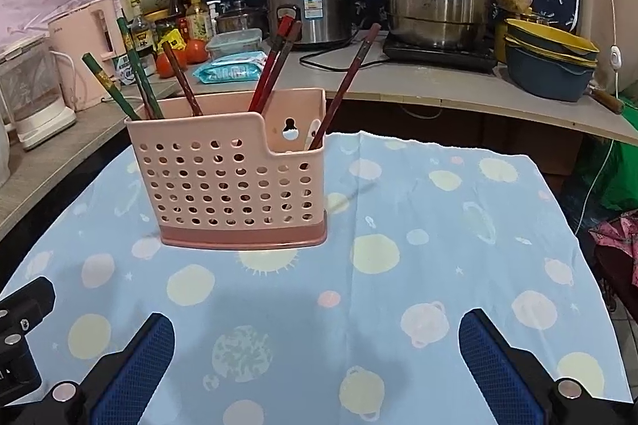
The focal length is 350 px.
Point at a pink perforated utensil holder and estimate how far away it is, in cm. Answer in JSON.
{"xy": [231, 178], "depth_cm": 31.1}
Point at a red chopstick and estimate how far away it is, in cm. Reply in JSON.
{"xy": [373, 32], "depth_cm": 29.1}
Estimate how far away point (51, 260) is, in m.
0.345
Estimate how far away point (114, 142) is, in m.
0.573
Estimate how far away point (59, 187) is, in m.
0.473
